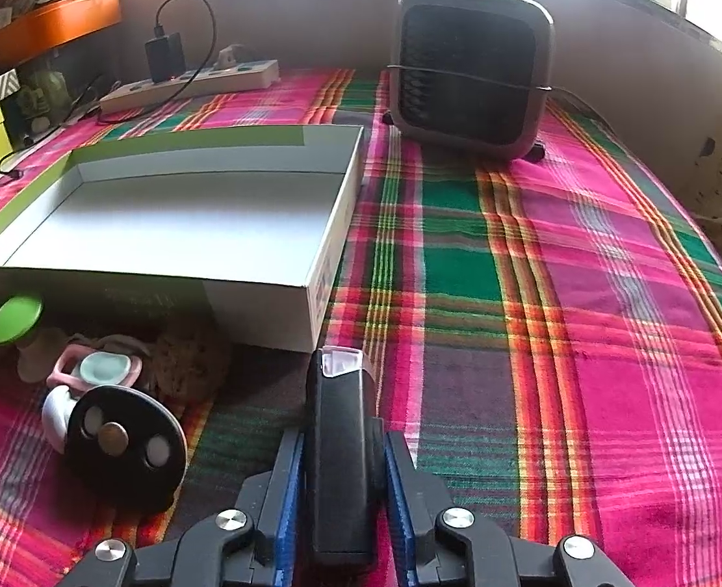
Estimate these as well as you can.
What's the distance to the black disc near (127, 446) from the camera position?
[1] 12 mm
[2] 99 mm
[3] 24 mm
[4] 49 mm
2
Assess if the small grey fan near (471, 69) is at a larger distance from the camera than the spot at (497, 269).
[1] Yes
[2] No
1
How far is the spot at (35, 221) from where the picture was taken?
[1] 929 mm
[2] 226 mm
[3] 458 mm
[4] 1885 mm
2
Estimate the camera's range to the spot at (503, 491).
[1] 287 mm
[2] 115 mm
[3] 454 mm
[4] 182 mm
2
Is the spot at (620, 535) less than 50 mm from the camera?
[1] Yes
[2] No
2
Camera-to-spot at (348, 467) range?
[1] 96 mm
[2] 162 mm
1
